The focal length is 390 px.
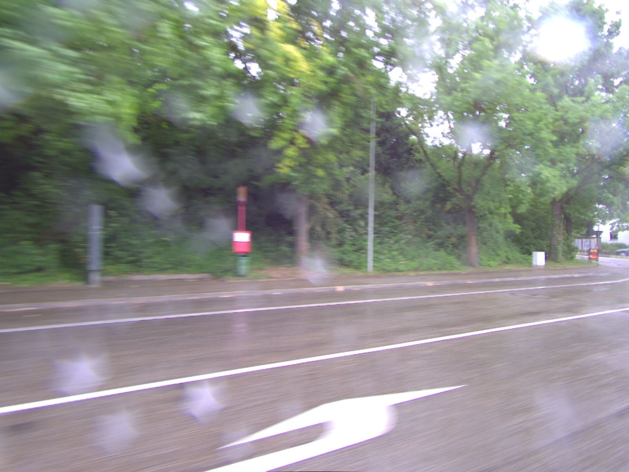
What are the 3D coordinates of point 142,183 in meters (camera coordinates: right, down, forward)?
(-7.47, -2.19, 16.88)

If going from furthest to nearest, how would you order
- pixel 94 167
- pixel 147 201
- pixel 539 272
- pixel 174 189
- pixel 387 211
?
1. pixel 387 211
2. pixel 539 272
3. pixel 174 189
4. pixel 147 201
5. pixel 94 167

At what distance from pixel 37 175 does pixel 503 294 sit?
652 inches

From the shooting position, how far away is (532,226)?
3125 centimetres

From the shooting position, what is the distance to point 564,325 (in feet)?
22.9

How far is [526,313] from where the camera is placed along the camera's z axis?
25.3 ft

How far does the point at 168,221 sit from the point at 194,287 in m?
7.25

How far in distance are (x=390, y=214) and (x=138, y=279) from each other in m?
14.6

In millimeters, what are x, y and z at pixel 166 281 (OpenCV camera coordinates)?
(-4868, 1429, 12729)

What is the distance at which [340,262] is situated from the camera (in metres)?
18.5

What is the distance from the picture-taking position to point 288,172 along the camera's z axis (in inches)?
565

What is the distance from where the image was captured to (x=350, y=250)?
19.5 metres

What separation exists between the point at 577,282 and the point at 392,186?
56.6 ft

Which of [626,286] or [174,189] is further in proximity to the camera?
[174,189]

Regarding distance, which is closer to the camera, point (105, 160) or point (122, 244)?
point (122, 244)

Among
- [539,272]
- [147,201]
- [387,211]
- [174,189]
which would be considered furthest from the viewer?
[387,211]

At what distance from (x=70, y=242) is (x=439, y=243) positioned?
758 inches

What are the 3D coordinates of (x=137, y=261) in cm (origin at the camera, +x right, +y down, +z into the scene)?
(-628, 87, 1374)

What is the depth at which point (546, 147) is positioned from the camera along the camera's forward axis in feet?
50.7

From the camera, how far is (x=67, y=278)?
11616mm

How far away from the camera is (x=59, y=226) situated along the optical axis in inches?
544

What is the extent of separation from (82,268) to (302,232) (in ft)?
25.9
